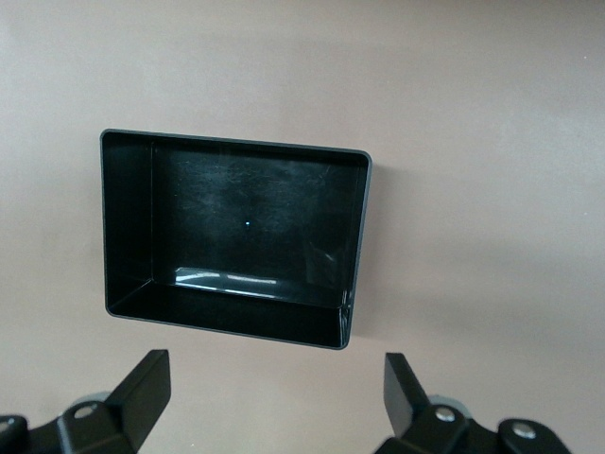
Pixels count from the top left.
Tell me which way, left or right, the TCP should go for the black box seen at (237, 144). Answer: Left.
Along the gripper's pointing direction, how far is the fingertip plane from the black box seen at (237, 144)? Answer: About 32.1 cm.
From the hand camera, give the black box seen at (237, 144)'s vertical offset from the gripper centerline. Answer: Up: 13.1 cm.
